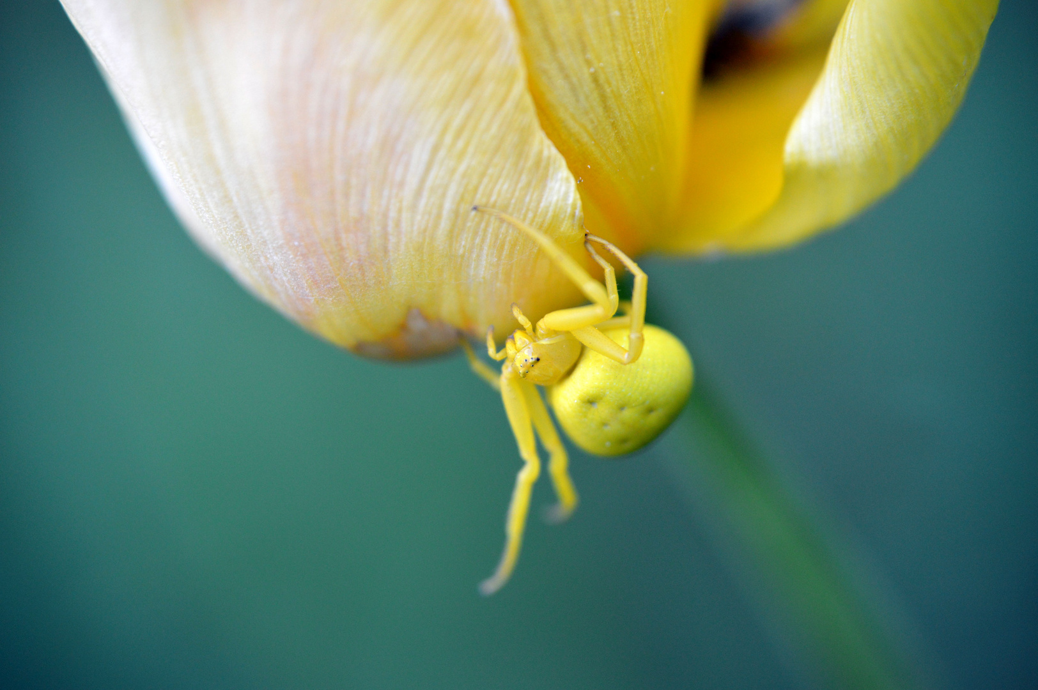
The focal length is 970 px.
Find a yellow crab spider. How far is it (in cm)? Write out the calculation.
Pixel: (580, 381)
Opposite edges: (496, 590), (620, 253)
Size in the image = sqrt((620 - 496)^2 + (590 - 253)^2) = 359 px
True size ≈ 1.8 cm
Distance = focal length * true size / size in the image = 970 * 1.8 / 359 = 4.9 cm
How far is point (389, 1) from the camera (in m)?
0.037
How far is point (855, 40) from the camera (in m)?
0.041
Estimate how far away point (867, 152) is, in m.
0.044
